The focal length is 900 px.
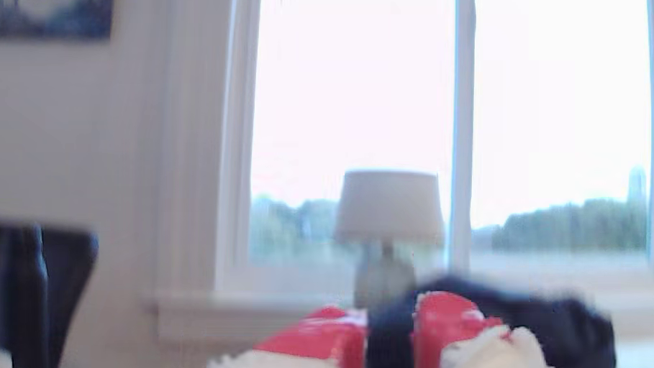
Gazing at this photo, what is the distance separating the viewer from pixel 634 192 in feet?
6.398

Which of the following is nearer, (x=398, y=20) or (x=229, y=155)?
(x=229, y=155)

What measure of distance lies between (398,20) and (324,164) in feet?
1.148

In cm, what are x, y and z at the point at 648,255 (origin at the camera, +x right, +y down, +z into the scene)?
(74.5, 17.3, 194.6)

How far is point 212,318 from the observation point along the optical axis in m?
1.699

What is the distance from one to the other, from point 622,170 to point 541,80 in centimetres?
28.6

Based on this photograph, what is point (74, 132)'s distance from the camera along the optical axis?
5.504 ft

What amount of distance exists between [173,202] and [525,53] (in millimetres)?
835

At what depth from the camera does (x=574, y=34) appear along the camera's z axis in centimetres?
194.8

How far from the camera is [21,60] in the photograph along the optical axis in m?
1.666

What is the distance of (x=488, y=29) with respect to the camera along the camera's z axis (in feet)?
6.280

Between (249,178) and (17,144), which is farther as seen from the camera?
(249,178)

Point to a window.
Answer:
(527, 52)

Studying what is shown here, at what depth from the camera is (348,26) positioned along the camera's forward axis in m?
1.847

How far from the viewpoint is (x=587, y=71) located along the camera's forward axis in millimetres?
1948

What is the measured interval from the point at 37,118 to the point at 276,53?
0.509 meters

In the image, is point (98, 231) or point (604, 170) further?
point (604, 170)

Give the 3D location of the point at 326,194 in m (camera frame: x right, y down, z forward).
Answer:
(-0.001, 0.021, 1.817)
